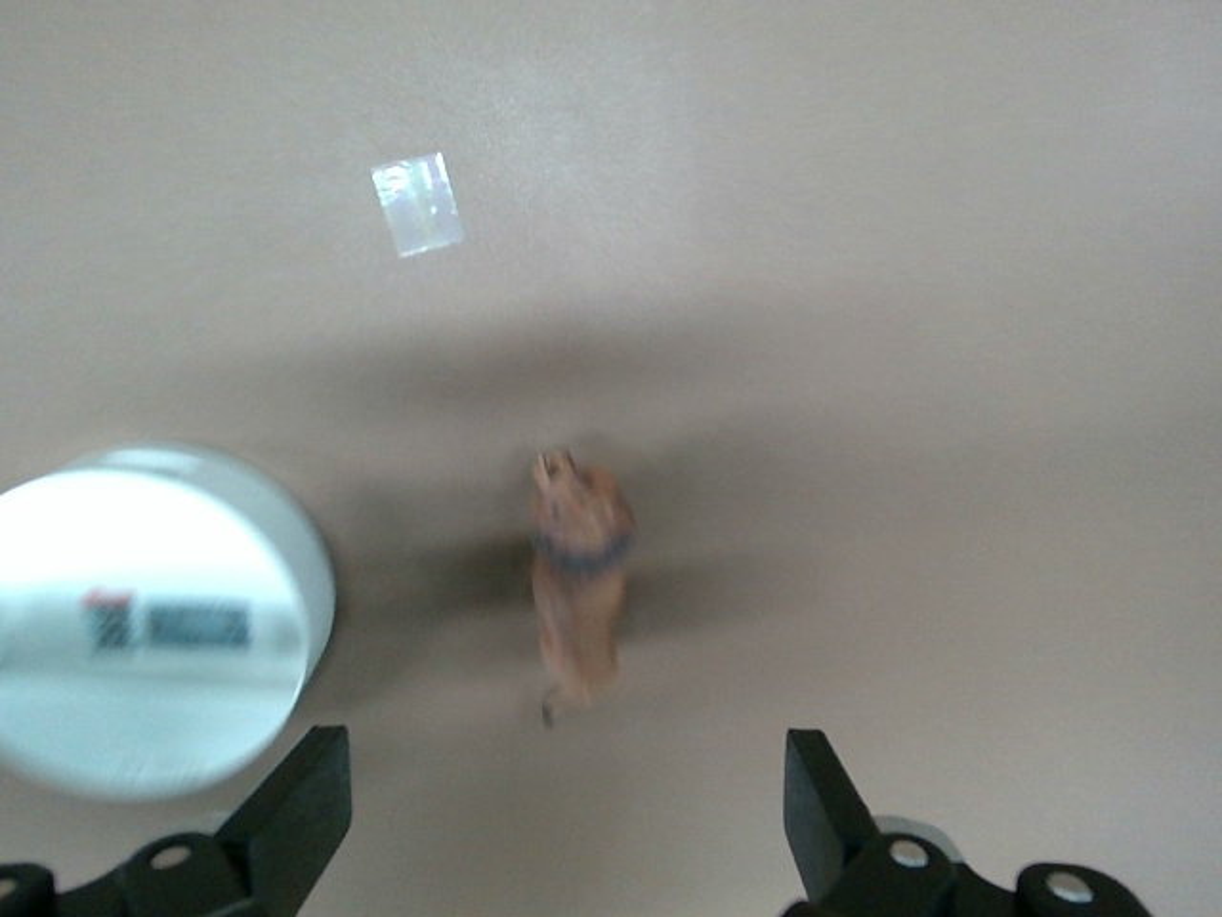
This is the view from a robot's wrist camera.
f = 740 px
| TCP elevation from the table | 0.129 m |
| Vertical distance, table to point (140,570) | 0.031 m |
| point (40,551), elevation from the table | 0.032 m |
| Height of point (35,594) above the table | 0.034 m |
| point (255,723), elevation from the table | 0.031 m |
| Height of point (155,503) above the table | 0.030 m |
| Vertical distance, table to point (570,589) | 0.056 m |
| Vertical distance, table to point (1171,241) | 0.000 m |
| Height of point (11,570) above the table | 0.033 m |
